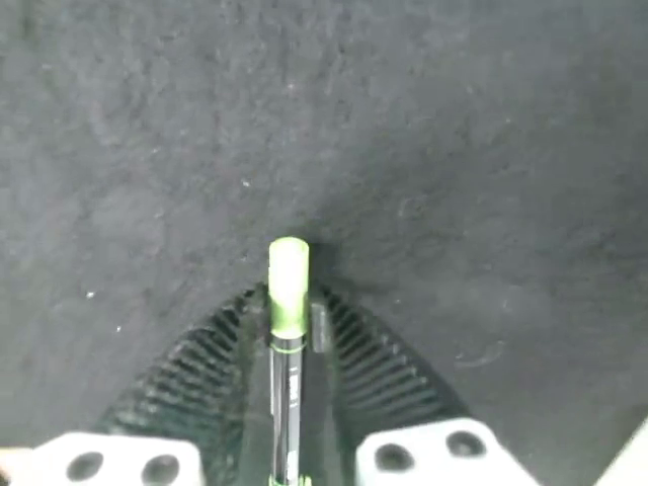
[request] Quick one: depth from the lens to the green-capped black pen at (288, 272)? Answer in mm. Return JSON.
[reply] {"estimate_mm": 115}
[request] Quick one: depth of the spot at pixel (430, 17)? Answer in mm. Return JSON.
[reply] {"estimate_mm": 91}
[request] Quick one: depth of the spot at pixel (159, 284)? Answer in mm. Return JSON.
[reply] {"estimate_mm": 132}
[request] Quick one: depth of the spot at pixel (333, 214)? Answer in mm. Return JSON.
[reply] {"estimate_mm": 115}
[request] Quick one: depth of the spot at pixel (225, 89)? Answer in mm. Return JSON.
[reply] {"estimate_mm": 102}
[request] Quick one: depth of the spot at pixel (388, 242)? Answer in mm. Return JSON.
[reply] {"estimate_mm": 118}
